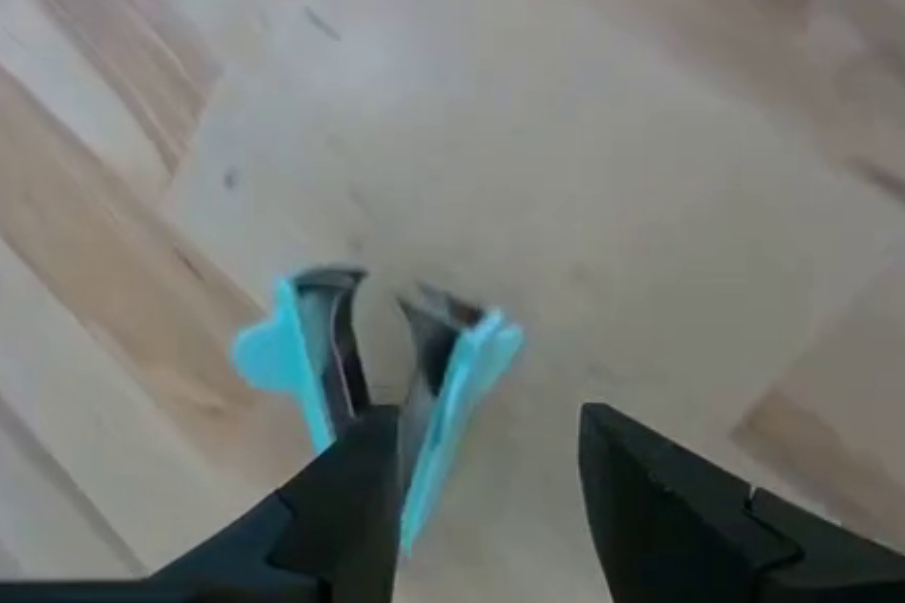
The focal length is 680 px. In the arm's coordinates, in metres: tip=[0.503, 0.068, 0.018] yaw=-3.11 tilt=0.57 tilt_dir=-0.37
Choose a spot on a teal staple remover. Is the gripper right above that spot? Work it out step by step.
Teal staple remover: at (443, 420)
Going straight down, the gripper lands at: (552, 411)
Error right in the image ≈ -0.019 m
Error up in the image ≈ -0.002 m
Image right, in the arm's axes = (cos(yaw), sin(yaw)) = (cos(-3.11), sin(-3.11)) = (-1.000, -0.032)
Image up, in the arm's axes = (-sin(yaw), cos(yaw)) = (0.032, -1.000)
Move = error right × image right + error up × image up = -0.019 × (-1.000, -0.032) + (-0.002) × (0.032, -1.000) = (0.019, 0.003) m
New position = tip + move = (0.503, 0.068) + (0.019, 0.003) = (0.522, 0.071) m
Distance to move = √(0.019² + 0.003²) = 0.019 m
Lined up (within 0.02 m)? 0.019 < 0.02, so yes
